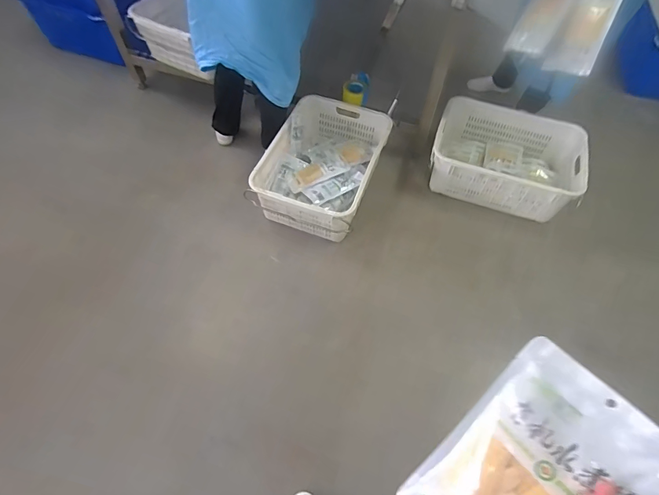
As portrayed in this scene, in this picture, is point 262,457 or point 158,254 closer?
point 262,457

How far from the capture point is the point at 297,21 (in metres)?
1.371

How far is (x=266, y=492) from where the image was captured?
44.10 inches

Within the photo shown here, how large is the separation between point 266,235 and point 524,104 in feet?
5.009

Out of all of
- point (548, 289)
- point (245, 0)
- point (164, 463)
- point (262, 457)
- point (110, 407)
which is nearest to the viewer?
point (164, 463)

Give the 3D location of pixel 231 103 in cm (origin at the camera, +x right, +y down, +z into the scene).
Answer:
(-44.5, -65.7, 178.0)

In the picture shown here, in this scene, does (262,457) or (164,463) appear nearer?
(164,463)

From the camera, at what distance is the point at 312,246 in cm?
154.1

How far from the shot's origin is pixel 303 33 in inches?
55.64

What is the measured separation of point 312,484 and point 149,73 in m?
2.050

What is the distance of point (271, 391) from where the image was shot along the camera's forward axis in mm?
1240

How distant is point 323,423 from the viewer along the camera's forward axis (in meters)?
1.250

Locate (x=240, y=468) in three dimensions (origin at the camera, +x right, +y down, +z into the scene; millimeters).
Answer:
(-257, 634, 1118)

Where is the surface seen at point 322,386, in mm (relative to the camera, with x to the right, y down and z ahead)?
(-24, 465, 1302)

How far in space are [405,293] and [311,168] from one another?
2.073ft

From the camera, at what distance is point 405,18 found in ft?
7.282

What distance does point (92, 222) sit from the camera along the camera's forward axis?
168.0cm

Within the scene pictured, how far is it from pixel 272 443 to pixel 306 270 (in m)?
0.588

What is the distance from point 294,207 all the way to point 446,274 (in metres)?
0.665

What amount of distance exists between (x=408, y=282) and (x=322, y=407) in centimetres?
55.9

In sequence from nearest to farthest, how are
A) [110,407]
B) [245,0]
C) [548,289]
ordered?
[245,0] < [110,407] < [548,289]

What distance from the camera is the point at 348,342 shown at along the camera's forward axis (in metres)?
1.388

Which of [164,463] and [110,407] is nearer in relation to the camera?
[164,463]
